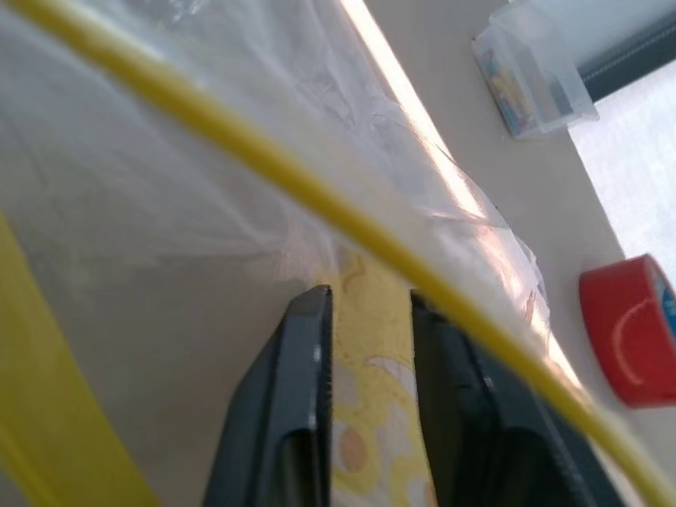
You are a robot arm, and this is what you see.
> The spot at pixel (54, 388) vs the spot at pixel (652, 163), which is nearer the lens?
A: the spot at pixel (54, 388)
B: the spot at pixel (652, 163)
A
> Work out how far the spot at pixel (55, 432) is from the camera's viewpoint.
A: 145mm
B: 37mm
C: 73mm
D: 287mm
C
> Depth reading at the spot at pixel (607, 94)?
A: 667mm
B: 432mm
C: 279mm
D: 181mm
A
